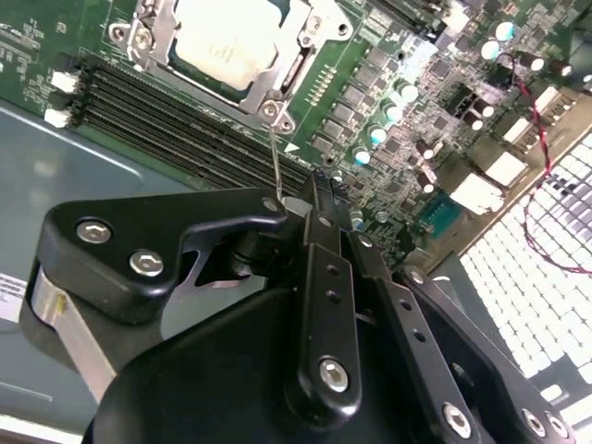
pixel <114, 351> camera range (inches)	2.5
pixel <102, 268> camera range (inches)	2.6
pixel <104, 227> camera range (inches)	2.9
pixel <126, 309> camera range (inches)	2.7
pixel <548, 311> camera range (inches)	5.8
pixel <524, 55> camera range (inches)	7.0
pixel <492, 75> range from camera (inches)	7.3
